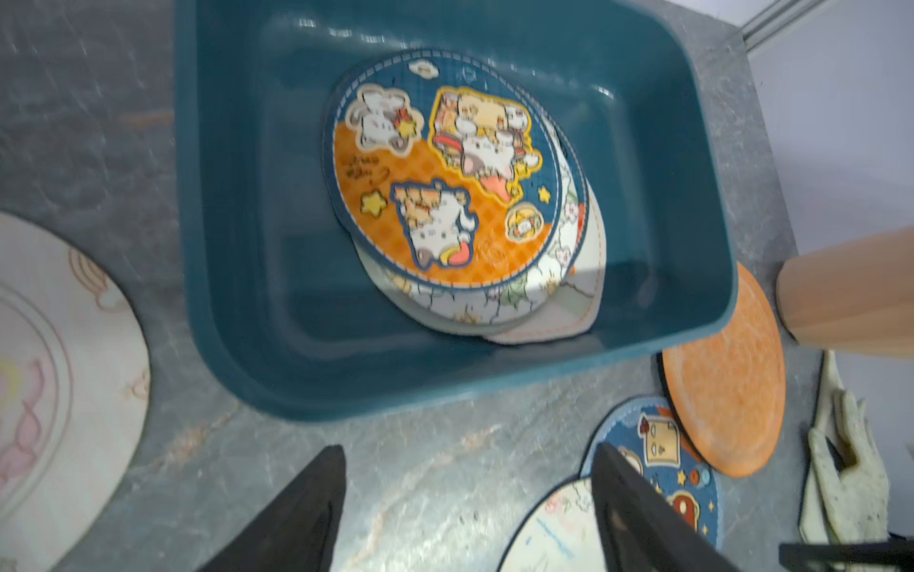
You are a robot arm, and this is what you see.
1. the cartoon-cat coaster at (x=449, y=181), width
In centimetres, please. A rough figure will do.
18 centimetres
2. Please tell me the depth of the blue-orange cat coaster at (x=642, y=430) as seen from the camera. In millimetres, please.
282 millimetres
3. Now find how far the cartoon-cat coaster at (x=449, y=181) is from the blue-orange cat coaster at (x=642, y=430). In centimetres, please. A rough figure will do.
26 centimetres
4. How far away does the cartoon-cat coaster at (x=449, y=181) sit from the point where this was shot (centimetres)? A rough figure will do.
23 centimetres
